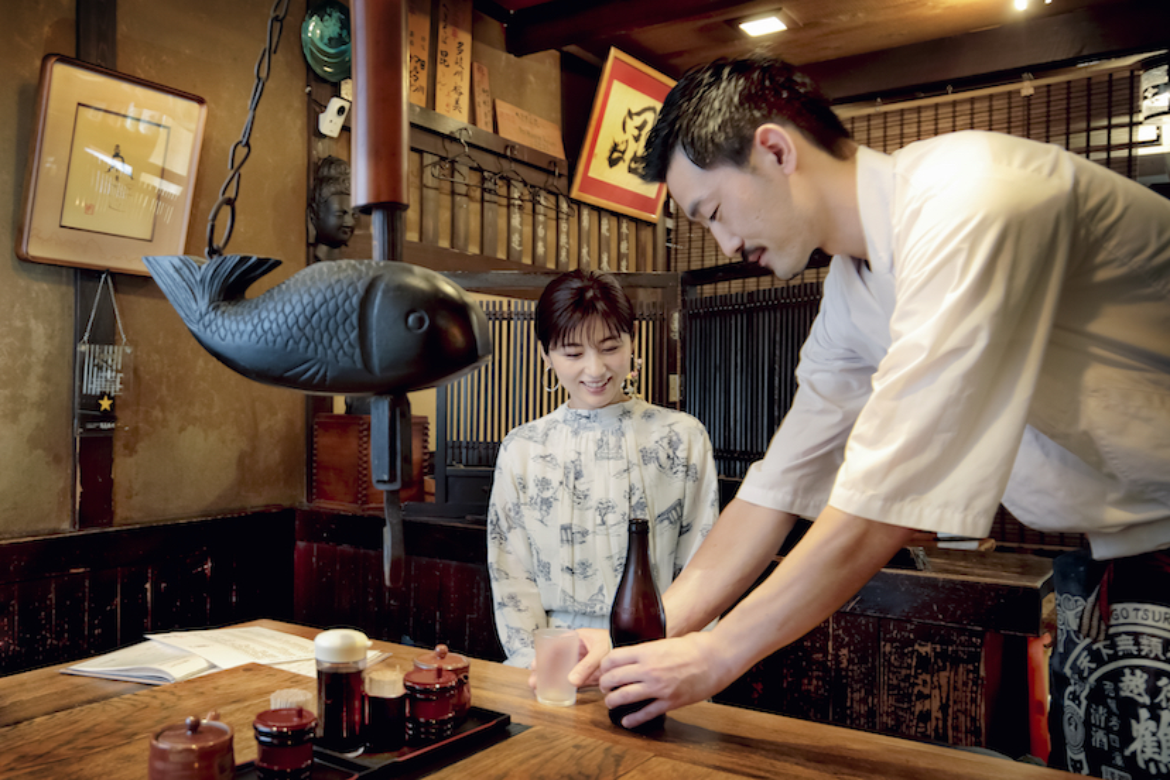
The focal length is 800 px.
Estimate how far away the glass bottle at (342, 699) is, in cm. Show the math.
Opposite edges: (342, 628), (342, 753)
Actual size ≈ 17.1 cm
Apparent size = 753 − 628 = 125 px
Depth = focal length × actual size ÷ apparent size = 800 × 17.1 ÷ 125 = 109.4 cm
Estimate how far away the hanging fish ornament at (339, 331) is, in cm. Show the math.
Opposite edges: (181, 318), (489, 329)
Actual size ≈ 25.4 cm
Apparent size = √((489 − 181)² + (329 − 318)²) = 308 px
Depth = focal length × actual size ÷ apparent size = 800 × 25.4 ÷ 308 = 66.0 cm
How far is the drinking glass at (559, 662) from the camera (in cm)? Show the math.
Opposite edges: (556, 628), (556, 705)
Actual size ≈ 12.6 cm
Apparent size = 705 − 628 = 77 px
Depth = focal length × actual size ÷ apparent size = 800 × 12.6 ÷ 77 = 130.9 cm
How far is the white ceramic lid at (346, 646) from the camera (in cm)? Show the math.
Opposite edges: (314, 647), (371, 644)
Actual size ≈ 7.9 cm
Apparent size = √((371 − 314)² + (647 − 644)²) = 57 px
Depth = focal length × actual size ÷ apparent size = 800 × 7.9 ÷ 57 = 110.9 cm
